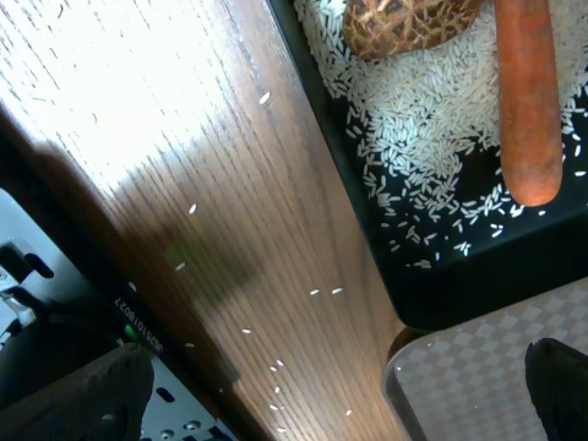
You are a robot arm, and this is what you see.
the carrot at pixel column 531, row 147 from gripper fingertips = 14.8 centimetres
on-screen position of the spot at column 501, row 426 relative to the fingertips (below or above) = below
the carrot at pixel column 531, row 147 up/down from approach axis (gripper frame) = 2.1 centimetres up
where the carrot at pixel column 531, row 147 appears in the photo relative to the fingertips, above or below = above
